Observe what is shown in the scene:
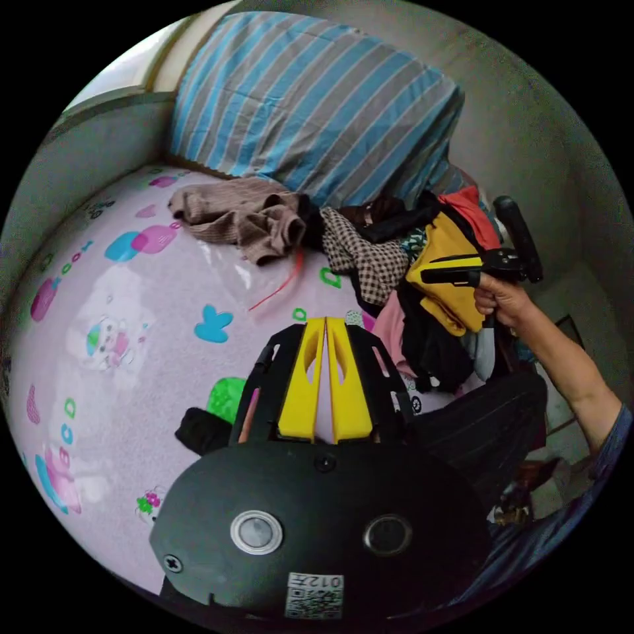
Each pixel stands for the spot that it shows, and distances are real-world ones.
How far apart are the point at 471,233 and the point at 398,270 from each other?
1.888ft

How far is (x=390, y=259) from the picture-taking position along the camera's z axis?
2.013 ft

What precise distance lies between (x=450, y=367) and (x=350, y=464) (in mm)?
632

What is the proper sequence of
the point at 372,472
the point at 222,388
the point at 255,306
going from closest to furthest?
1. the point at 372,472
2. the point at 222,388
3. the point at 255,306

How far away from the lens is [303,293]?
1.762 feet

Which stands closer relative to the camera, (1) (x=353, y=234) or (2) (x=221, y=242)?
(2) (x=221, y=242)

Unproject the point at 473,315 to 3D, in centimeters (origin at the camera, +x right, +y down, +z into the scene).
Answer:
(52.4, -2.4, 50.4)

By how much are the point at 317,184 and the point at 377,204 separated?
0.960 feet

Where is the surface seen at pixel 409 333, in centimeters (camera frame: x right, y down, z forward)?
(27.9, 3.6, 53.9)

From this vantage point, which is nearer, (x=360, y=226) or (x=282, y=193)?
(x=282, y=193)

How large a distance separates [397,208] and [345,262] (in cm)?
41.3

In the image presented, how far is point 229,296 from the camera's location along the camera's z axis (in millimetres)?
426

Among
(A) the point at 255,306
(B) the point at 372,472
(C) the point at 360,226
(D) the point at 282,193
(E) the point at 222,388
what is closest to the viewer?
(B) the point at 372,472

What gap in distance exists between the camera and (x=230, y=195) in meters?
0.570

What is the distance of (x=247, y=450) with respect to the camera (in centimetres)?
4.9

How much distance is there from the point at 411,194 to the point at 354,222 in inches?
16.94

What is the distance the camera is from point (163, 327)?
31.3 cm

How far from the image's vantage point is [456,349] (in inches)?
20.71

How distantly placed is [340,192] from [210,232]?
62.3 cm

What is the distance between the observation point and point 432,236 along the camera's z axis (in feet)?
2.035

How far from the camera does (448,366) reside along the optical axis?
0.504 m

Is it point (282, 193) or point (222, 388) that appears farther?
point (282, 193)

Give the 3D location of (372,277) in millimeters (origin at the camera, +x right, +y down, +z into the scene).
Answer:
(174, -150, 590)
